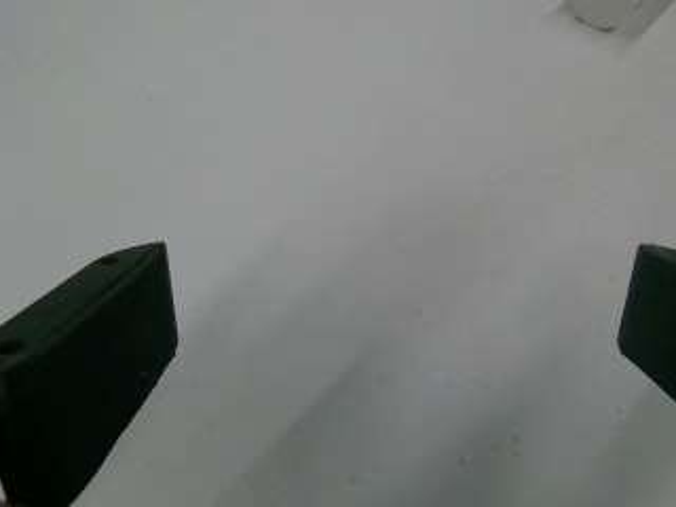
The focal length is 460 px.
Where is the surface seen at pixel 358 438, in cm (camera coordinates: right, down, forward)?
(0.6, 5.0, 12.5)

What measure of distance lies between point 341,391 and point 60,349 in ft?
0.27

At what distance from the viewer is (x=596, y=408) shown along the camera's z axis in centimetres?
12.0

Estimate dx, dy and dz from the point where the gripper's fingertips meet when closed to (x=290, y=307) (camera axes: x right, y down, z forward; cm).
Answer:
(-3.1, 1.5, 3.5)

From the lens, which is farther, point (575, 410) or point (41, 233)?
point (41, 233)

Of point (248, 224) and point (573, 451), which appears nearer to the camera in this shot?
point (573, 451)

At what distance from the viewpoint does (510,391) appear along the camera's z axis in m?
0.12

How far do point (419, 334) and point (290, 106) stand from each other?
108 millimetres

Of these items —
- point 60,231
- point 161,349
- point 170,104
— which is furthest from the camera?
point 170,104

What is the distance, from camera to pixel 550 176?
15.6 cm

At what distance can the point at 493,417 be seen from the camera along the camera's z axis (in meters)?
0.12

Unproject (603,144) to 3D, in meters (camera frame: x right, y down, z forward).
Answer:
(0.096, -0.039, 0.160)

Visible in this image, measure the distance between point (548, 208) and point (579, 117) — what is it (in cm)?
4.4

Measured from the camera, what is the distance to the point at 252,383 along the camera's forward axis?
0.446ft

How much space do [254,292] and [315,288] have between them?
20 millimetres

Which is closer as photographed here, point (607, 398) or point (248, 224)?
point (607, 398)

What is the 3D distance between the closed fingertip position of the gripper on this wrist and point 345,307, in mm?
38

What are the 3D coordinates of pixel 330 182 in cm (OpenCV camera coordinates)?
(-0.2, -2.6, 16.7)

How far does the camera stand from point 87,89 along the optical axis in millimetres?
208

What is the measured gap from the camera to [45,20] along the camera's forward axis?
23.7 centimetres

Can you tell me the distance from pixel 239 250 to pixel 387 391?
0.07 m

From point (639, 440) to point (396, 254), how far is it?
0.09 metres

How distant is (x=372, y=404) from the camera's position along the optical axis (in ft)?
0.42

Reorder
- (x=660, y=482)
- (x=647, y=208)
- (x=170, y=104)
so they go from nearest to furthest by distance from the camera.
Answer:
1. (x=660, y=482)
2. (x=647, y=208)
3. (x=170, y=104)

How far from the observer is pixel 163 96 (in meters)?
0.20

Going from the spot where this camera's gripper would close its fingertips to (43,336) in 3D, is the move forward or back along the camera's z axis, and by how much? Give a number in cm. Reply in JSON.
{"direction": "back", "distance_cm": 4.8}

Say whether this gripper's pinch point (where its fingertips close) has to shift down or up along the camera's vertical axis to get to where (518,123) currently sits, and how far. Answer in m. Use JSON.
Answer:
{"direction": "up", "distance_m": 0.051}
